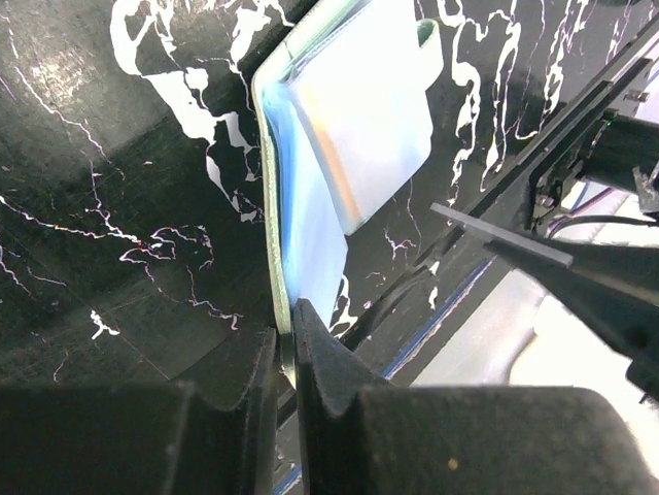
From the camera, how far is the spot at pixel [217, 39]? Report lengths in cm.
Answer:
It's roughly 13.8cm from the lens.
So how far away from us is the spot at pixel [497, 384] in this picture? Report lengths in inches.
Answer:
Around 27.2in.
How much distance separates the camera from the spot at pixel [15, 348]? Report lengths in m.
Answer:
I'd say 0.134m.
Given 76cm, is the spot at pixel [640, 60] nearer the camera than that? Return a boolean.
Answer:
True
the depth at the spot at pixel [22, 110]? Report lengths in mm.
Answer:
I'd say 108mm.
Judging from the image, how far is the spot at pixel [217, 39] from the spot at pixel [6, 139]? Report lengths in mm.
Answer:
My estimate is 68mm.
